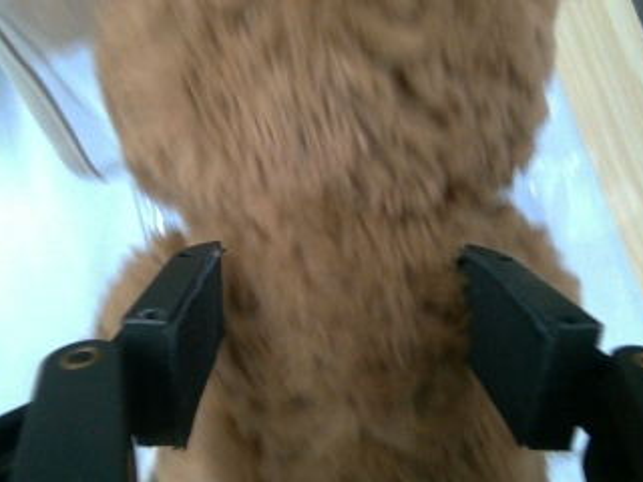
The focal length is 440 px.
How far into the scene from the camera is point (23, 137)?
0.910 feet

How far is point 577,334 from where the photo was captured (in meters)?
0.069

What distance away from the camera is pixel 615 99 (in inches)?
12.13

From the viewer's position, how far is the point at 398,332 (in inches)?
3.81

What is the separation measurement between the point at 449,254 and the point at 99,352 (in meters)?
0.073

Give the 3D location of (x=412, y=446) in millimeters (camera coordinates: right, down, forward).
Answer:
(20, 45, 97)

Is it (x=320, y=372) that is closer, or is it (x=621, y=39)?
(x=320, y=372)

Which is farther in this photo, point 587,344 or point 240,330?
point 240,330

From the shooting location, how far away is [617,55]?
0.316 meters

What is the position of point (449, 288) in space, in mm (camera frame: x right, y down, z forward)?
(28, 10, 97)

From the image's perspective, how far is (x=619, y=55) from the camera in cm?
31.7

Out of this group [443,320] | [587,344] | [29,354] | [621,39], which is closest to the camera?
[587,344]

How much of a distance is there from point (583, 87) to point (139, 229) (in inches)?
12.31

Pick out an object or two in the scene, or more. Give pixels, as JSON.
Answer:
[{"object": "fleece", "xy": [342, 250]}]

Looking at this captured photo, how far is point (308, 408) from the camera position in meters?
0.098

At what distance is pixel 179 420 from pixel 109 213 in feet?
0.778

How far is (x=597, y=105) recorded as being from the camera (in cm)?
30.5

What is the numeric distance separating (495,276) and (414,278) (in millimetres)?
17
